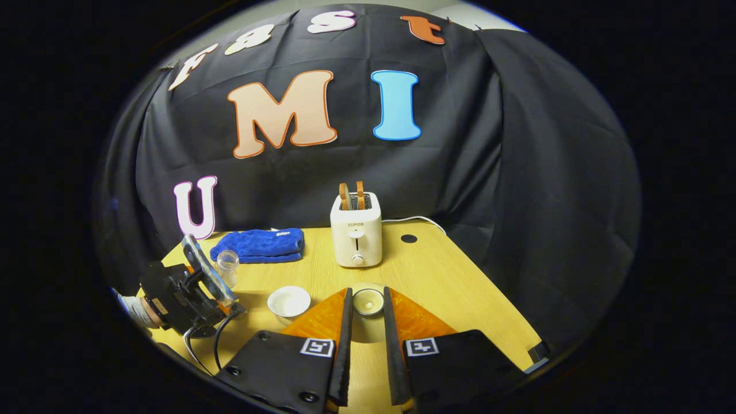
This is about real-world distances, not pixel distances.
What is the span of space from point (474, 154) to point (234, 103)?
91.8 centimetres

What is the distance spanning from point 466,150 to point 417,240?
0.41 meters

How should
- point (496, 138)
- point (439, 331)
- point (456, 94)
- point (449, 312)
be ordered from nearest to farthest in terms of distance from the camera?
point (439, 331) → point (449, 312) → point (456, 94) → point (496, 138)

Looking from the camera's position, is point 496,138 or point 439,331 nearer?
point 439,331

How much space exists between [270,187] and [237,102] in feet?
1.35

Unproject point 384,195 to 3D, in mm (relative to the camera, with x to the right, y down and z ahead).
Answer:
(59, -68, 663)

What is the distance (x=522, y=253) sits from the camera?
0.51 meters

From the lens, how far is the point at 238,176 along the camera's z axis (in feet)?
1.89

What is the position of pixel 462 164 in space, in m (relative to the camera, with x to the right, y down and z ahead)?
(0.344, -0.197, 0.594)

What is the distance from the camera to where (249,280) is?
0.40m

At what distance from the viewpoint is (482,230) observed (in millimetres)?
669

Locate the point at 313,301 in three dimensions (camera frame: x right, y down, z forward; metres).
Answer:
(-0.124, 0.225, 0.356)

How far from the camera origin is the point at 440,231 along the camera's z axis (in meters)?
0.63

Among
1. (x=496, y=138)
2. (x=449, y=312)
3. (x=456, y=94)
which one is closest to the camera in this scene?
(x=449, y=312)

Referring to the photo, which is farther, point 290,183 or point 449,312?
point 290,183

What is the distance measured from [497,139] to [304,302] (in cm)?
86.2

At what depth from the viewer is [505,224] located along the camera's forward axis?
1.925 feet

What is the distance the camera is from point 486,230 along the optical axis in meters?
0.66

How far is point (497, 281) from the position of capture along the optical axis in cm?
61.7

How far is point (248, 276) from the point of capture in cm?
41.2

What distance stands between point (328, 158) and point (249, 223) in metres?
0.46

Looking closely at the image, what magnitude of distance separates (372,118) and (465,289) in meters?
0.63
